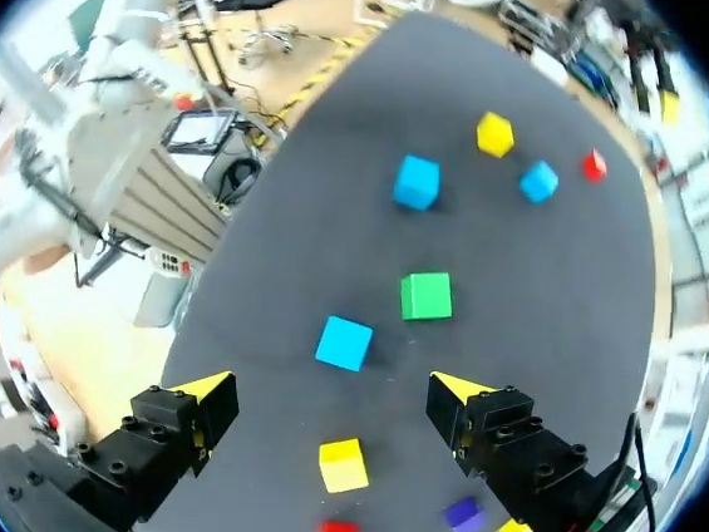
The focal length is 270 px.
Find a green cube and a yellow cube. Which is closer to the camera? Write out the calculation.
Green cube: pixel (427, 295), depth ~ 17.2 cm
Yellow cube: pixel (343, 466), depth ~ 15.1 cm
Depths: 15.1 < 17.2
Closer: yellow cube
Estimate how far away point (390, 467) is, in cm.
17.9
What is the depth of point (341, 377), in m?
0.190
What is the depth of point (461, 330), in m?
0.198
